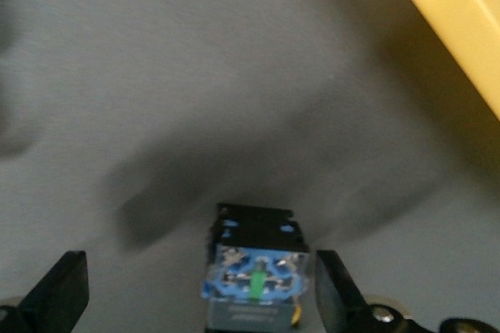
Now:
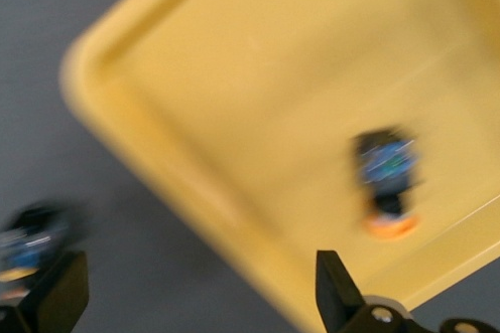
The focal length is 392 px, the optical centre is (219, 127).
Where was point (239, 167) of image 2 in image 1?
out of view
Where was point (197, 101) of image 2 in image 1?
out of view
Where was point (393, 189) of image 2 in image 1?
out of view
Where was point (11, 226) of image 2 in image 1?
out of view
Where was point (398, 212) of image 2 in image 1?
out of view
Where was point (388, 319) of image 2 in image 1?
on the gripper
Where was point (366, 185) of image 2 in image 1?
out of view
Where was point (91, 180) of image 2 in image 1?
out of view
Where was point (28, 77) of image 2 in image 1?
out of view
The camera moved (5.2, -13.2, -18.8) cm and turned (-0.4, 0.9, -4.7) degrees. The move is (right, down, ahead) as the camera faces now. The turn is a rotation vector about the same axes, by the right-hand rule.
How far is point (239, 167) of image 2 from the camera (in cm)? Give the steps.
Same point in image 1: out of view, so can't triangulate
Depth by eye ~ 30.2 cm
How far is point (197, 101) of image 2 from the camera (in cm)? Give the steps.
Same point in image 1: out of view, so can't triangulate
Depth by eye ~ 28.0 cm
